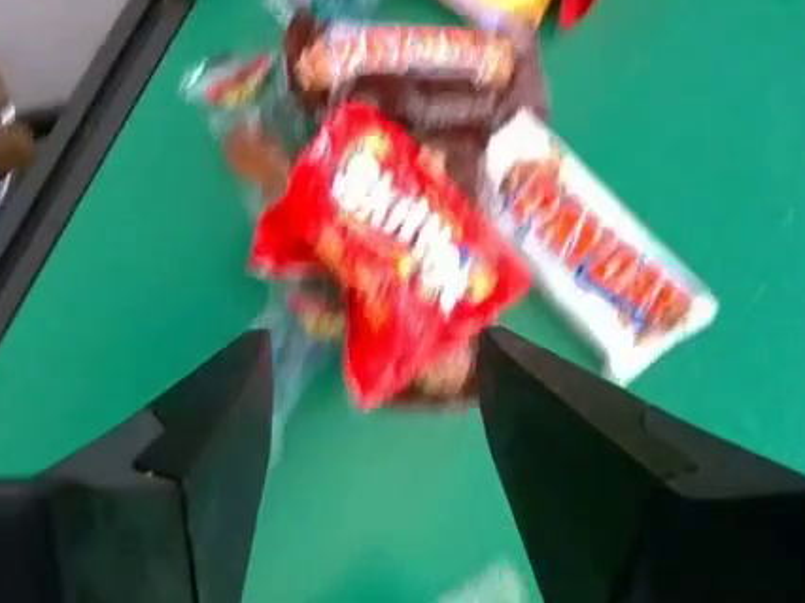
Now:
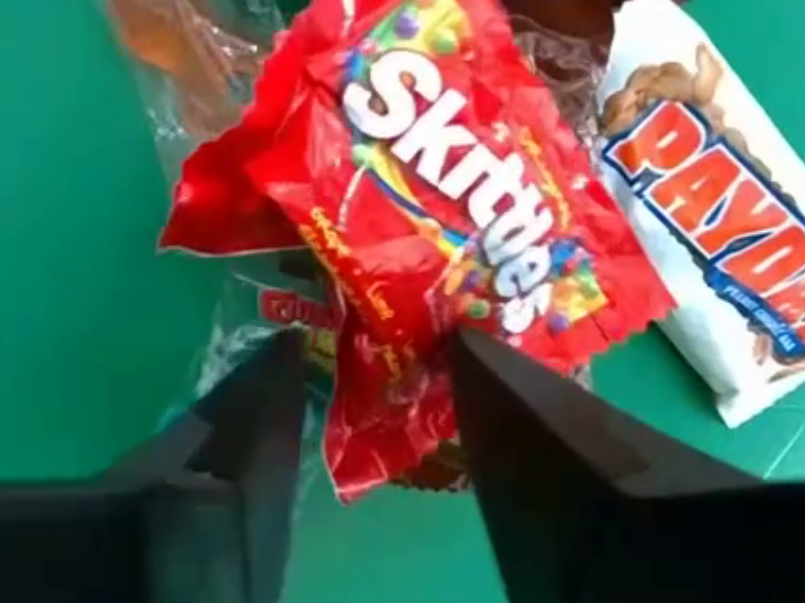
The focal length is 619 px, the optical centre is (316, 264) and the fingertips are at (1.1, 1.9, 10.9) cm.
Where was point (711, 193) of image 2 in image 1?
[567, 230]
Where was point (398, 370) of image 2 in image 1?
[376, 327]
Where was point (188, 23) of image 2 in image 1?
[268, 151]
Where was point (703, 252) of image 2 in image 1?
[570, 266]
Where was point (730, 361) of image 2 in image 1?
[601, 337]
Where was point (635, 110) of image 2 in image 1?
[518, 184]
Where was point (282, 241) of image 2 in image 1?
[312, 262]
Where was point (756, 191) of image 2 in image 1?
[594, 228]
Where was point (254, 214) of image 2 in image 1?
[292, 246]
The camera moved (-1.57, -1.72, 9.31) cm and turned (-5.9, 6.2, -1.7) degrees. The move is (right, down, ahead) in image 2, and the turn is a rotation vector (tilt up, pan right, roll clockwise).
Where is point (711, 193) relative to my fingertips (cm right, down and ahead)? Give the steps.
Match in image 1: (567, 230)
Lens distortion: small
With the camera's turn undone = (567, 230) rotated by (5.9, -6.2, 1.7) degrees = (496, 174)
Parallax in x = 496 − 711 = -215 px
Pixels from centre = 496 − 316 = 180 px
Depth = (focal length × move right − pixels from centre × move ahead) / parallax = (619 × (-1.57) − 180 × 9.31) / (-215) = (-971.83 − 1675.8) / (-215) = -2647.63 / (-215) = 12.3 cm
Right of the camera = (x − centre x) × depth / focal length = (711 − 316) × 12.3 / 619 = 7.8 cm
Down from the camera = (y − centre y) × depth / focal length = (193 − 264) × 12.3 / 619 = -1.4 cm
Offset = (right, down, depth) − fingertips = (7.8, -1.4, 12.3) − (1.1, 1.9, 10.9) = (6.7, -3.3, 1.4) cm
Between the fingers? no
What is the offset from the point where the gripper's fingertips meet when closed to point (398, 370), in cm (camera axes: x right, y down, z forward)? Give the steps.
Match in image 1: (376, 327)
Lens distortion: small
With the camera's turn undone = (376, 327) rotated by (5.9, -6.2, 1.7) degrees = (308, 264)
Parallax in y = 264 − 370 = -106 px
Pixels from centre = 264 − 264 = 0 px
Depth = (focal length × move down − pixels from centre × move ahead) / parallax = (619 × (-1.72) − 0 × 9.31) / (-106) = (-1064.68 − 0) / (-106) = -1064.68 / (-106) = 10.0 cm
Right of the camera = (x − centre x) × depth / focal length = (398 − 316) × 10.0 / 619 = 1.3 cm
Down from the camera = (y − centre y) × depth / focal length = (370 − 264) × 10.0 / 619 = 1.7 cm
Offset = (right, down, depth) − fingertips = (1.3, 1.7, 10.0) − (1.1, 1.9, 10.9) = (0.2, -0.2, -0.9) cm
Between the fingers? yes
